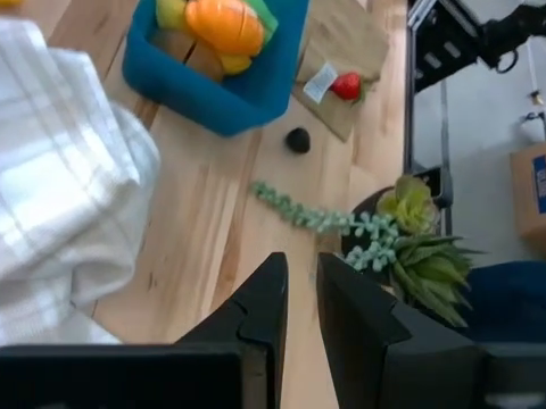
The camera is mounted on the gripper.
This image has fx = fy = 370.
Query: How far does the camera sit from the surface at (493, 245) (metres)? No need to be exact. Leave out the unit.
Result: 2.46
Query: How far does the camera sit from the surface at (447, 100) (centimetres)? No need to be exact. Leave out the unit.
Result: 262
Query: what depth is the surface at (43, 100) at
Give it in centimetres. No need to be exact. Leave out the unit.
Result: 23
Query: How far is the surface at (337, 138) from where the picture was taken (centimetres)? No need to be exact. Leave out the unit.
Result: 43
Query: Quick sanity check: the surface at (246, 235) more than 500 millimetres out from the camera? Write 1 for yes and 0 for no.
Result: 0
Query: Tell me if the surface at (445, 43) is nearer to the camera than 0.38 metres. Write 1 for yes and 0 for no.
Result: 0
